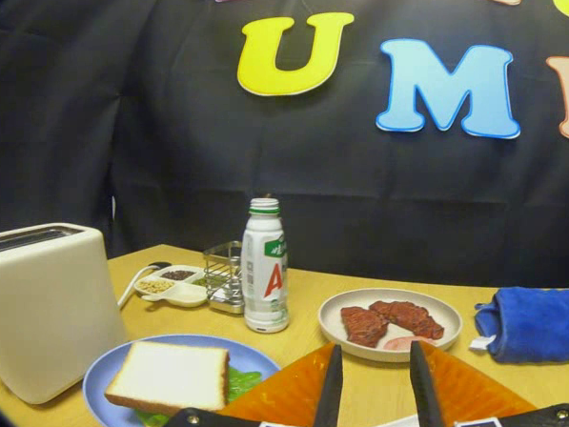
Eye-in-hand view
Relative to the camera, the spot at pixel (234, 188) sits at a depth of 0.789 m.
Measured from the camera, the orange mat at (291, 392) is 0.097 m away.
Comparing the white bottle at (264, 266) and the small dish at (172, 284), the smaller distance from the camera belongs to the white bottle.
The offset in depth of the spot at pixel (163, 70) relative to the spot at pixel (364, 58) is 0.174 m.
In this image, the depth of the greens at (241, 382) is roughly 0.255 m.
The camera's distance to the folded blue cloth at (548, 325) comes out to 0.251 m.
